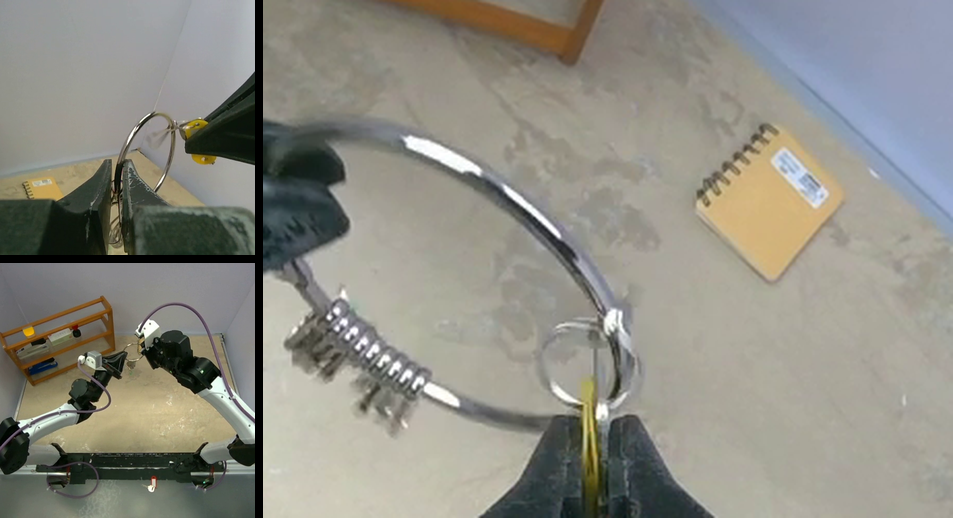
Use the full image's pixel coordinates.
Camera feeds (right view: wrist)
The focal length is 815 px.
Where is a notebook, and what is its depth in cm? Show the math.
Location: (770, 201)
Endpoints: (728, 158), (811, 239)
Size in the image = √((811 - 728)² + (239 - 158)²) = 116 px
Physical size ≈ 8.6 cm
Distance = focal length · physical size / size in the image = 815 · 8.6 / 116 = 60.4 cm
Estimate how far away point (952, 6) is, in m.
0.552
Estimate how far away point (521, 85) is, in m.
0.579
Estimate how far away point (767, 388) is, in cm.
57.3
